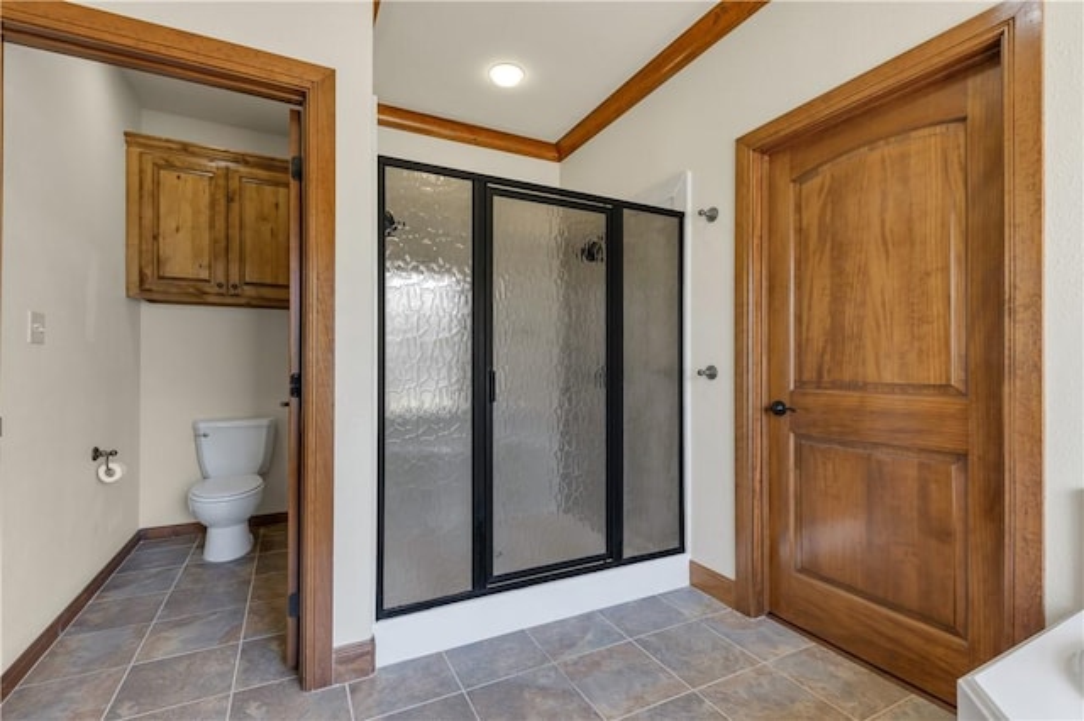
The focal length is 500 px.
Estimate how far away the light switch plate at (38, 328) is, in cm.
178.5
